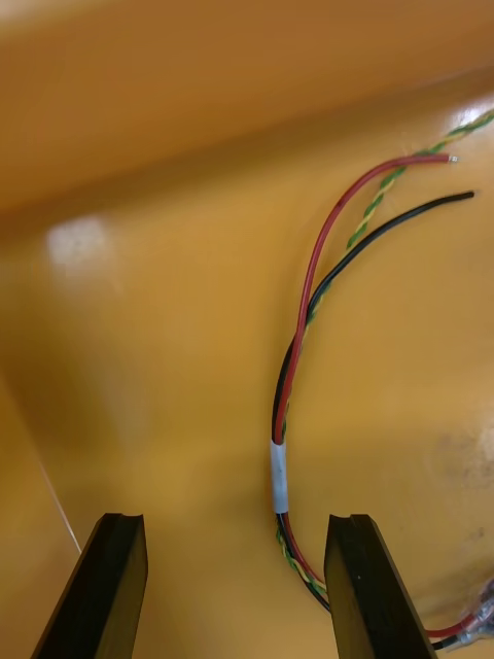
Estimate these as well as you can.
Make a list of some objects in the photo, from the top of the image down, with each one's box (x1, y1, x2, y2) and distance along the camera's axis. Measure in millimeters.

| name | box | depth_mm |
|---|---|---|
| green yellow twisted wire | [277, 108, 494, 594] | 100 |
| red and black wire | [272, 154, 474, 649] | 112 |

